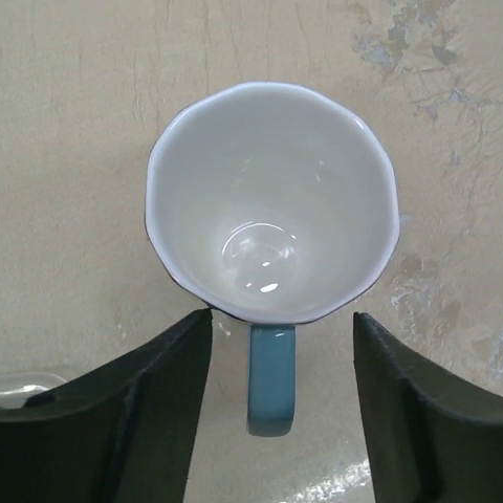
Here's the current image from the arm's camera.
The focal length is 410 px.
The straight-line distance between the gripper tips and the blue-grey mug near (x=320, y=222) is 0.04 m.
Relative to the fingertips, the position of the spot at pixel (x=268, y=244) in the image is higher.
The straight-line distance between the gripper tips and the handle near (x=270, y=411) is 0.03 m.
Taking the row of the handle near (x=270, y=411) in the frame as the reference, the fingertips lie above it.
